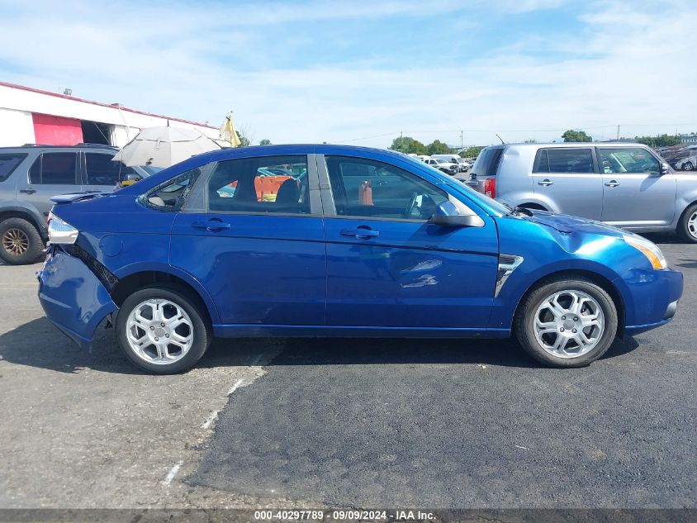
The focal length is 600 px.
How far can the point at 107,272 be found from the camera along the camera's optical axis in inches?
177

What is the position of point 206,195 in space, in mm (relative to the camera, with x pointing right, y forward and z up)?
(-1083, 4571, 502)

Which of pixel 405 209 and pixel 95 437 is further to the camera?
pixel 405 209

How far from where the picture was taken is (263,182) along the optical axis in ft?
15.0

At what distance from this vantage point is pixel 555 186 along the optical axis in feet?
30.5

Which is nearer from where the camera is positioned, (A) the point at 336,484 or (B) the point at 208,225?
(A) the point at 336,484

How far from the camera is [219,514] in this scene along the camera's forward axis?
9.46ft

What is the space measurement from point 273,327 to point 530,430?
197 cm

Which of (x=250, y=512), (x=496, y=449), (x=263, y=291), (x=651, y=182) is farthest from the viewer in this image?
(x=651, y=182)

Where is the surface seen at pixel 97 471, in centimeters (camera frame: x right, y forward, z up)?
(-136, 326, -114)

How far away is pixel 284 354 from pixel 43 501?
2293 millimetres

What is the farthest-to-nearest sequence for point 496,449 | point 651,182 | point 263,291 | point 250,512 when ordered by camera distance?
point 651,182
point 263,291
point 496,449
point 250,512

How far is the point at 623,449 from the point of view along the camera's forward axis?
3.38 m

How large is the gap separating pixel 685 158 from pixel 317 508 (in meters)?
34.7

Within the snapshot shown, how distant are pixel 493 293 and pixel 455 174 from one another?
30.0 metres

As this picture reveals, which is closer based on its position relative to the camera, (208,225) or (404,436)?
(404,436)

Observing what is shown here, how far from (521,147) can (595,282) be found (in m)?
5.37

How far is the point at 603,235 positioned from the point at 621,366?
101cm

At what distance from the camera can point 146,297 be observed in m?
4.50

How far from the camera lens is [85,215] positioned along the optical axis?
15.1 ft

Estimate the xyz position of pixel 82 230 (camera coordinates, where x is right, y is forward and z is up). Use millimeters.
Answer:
(-2008, 4548, 231)

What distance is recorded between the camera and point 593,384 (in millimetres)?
4268

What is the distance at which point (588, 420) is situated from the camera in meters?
3.74
